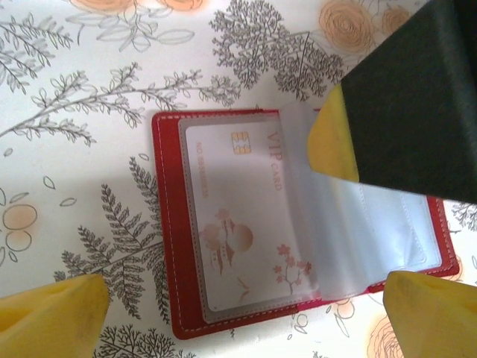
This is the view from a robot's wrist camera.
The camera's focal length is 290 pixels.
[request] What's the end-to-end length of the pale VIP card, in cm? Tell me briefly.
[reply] Somewhere around 9 cm.
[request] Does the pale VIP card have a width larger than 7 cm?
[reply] No.
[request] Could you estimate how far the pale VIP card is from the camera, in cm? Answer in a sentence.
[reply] The camera is 13 cm from the pale VIP card.
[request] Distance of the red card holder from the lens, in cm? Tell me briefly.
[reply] Depth: 13 cm.
